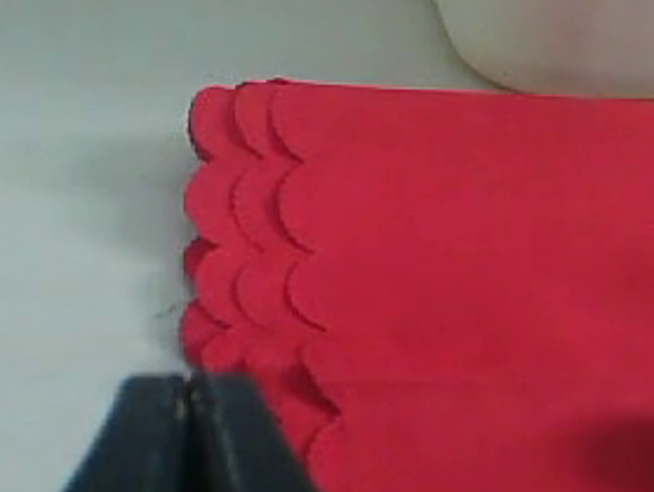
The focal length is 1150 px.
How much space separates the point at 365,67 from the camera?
50.6 cm

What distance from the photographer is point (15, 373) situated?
35.5 centimetres

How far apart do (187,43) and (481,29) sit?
0.129m

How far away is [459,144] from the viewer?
1.431 ft

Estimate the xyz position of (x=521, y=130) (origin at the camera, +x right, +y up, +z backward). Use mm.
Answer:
(73, 44, -448)

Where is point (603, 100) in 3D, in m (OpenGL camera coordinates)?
(0.107, 0.058, -0.469)

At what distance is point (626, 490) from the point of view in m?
0.334

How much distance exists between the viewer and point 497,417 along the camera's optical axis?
0.349m

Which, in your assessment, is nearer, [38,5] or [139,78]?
[139,78]

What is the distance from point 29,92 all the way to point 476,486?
25.4 centimetres

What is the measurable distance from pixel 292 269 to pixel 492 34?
155 mm

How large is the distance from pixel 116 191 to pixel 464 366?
0.146 meters

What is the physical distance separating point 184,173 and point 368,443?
0.485 ft

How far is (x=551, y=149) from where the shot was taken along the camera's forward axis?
44.4 centimetres

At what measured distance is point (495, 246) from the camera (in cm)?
40.6

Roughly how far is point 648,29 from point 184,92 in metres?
0.185

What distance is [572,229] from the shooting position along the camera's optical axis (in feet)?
1.367

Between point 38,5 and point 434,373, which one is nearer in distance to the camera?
point 434,373

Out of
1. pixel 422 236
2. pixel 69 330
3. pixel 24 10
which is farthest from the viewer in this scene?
pixel 24 10

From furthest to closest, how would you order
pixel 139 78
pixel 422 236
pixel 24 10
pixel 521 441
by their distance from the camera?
pixel 24 10
pixel 139 78
pixel 422 236
pixel 521 441

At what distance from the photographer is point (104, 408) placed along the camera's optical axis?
348 millimetres

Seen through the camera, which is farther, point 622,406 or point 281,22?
point 281,22

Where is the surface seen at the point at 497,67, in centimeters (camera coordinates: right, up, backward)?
(7.0, 7.5, -48.9)
